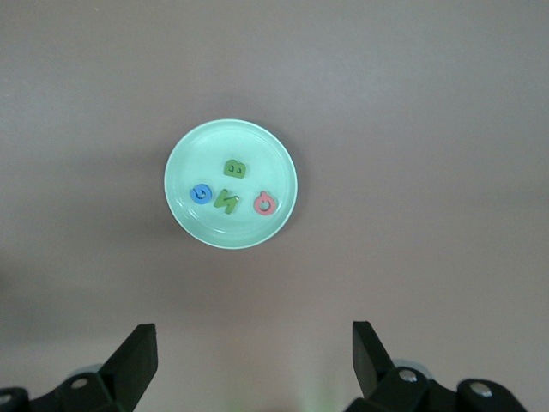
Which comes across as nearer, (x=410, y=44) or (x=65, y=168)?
(x=410, y=44)

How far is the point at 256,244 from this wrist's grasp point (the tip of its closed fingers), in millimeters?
358

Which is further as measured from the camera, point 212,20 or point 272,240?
point 272,240

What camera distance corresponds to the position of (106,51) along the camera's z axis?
46.8cm

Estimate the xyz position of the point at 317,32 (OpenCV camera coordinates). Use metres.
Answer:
(0.058, -0.246, 0.464)

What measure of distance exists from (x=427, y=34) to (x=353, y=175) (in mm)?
222

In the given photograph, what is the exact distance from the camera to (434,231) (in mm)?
547

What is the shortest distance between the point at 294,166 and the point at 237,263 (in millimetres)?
189

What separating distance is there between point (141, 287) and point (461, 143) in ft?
1.88

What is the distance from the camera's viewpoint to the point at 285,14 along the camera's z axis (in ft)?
1.50

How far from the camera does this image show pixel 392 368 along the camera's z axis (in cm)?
11.1

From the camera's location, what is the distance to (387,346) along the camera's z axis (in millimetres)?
608

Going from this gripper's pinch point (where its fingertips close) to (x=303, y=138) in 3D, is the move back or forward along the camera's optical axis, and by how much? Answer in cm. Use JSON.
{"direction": "forward", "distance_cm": 34.1}

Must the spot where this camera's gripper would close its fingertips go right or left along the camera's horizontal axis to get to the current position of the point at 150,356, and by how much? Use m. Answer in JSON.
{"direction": "left", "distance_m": 0.043}

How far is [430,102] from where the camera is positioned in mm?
491

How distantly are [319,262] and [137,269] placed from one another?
30.8 cm

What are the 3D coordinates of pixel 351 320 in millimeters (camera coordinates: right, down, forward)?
(134, 202, 591)

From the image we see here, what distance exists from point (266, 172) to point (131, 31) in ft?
0.90

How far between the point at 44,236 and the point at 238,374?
1.370ft

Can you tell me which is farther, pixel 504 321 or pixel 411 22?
pixel 504 321

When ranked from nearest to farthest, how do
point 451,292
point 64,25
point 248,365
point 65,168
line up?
point 64,25 < point 65,168 < point 451,292 < point 248,365

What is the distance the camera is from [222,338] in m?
0.60

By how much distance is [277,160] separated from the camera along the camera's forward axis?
0.51m

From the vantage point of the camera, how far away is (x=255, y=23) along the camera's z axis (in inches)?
18.11

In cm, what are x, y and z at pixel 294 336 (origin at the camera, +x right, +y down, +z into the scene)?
(3.3, 23.3, 60.0)

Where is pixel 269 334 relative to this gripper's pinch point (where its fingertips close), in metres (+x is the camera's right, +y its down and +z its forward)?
(-0.001, 0.169, 0.434)

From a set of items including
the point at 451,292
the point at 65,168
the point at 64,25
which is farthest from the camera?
the point at 451,292
